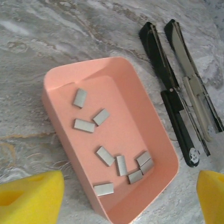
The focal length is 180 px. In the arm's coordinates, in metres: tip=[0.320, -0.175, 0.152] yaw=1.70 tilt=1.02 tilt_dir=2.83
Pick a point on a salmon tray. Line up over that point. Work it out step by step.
Salmon tray: at (65, 84)
Spot straight below the gripper: (57, 188)
Error right in the picture ≈ -0.012 m (measured parallel to the ground, though from here the point appears right of the landing spot)
Error up in the picture ≈ 0.125 m
Picture right, in the arm's axes = (cos(yaw), sin(yaw)) = (cos(1.70), sin(1.70)) = (-0.129, 0.992)
Picture up, in the arm's axes = (-sin(yaw), cos(yaw)) = (-0.992, -0.129)
Move = error right × picture right + error up × picture up = -0.012 × (-0.129, 0.992) + 0.125 × (-0.992, -0.129) = (-0.122, -0.028) m
Target = tip + move = (0.320, -0.175) + (-0.122, -0.028) = (0.198, -0.203) m
Distance to move = √((-0.122)² + (-0.028)²) = 0.125 m
Lined up to begin with (within 0.02 m)? 0.125 ≥ 0.02, so no
